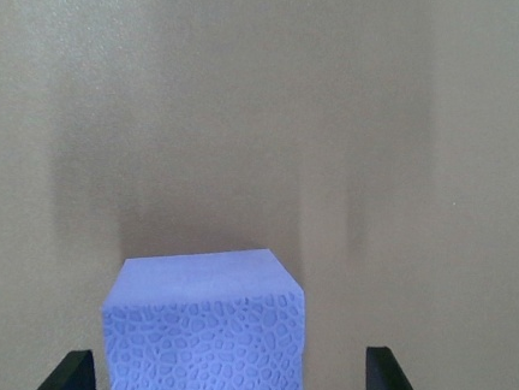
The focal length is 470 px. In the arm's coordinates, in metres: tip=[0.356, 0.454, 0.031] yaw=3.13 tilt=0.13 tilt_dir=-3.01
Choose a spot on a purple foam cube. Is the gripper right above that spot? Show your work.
Purple foam cube: at (203, 330)
Spot straight below the gripper: (230, 356)
Error right in the image ≈ -0.009 m
Error up in the image ≈ 0.021 m
Image right, in the arm's axes = (cos(yaw), sin(yaw)) = (cos(3.13), sin(3.13)) = (-1.000, 0.012)
Image up, in the arm's axes = (-sin(yaw), cos(yaw)) = (-0.012, -1.000)
Move = error right × image right + error up × image up = -0.009 × (-1.000, 0.012) + 0.021 × (-0.012, -1.000) = (0.009, -0.021) m
Goal = tip + move = (0.356, 0.454) + (0.009, -0.021) = (0.365, 0.433) m
Length of the move = √(0.009² + (-0.021)²) = 0.023 m
Lined up (within 0.02 m)? 0.023 ≥ 0.02, so no
